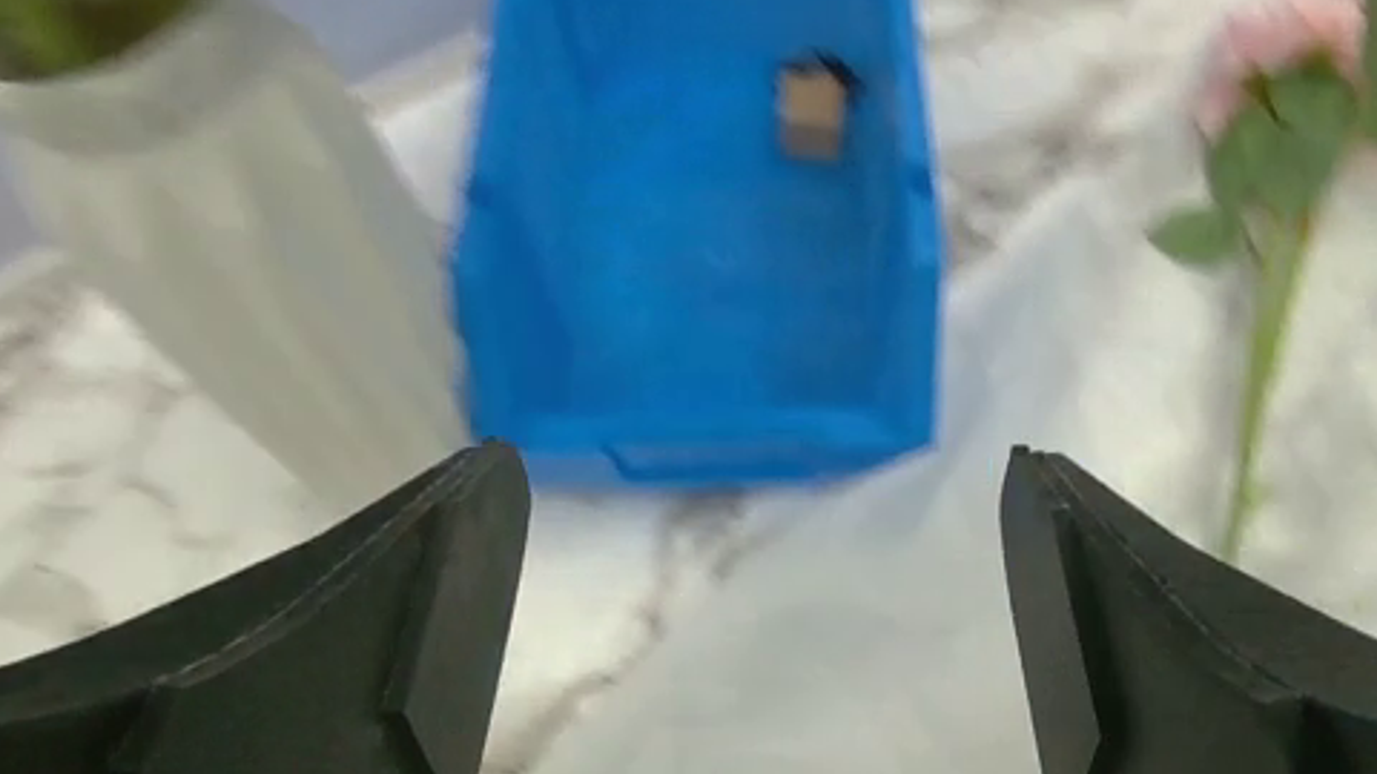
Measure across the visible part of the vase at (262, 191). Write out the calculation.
Physical size ≈ 7.4 cm
Endpoints: (107, 297), (368, 120)
Size in the image = √((368 - 107)² + (297 - 120)²) = 315 px
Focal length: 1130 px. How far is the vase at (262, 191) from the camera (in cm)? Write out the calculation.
Depth = focal length × physical size / size in the image = 1130 × 7.4 / 315 = 26.5 cm
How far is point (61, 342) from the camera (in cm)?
45.6
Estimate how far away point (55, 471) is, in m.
0.429
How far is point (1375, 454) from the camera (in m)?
0.434
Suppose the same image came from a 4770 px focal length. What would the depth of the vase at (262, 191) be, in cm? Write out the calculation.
Depth = focal length × physical size / size in the image = 4770 × 7.4 / 315 = 112.1 cm
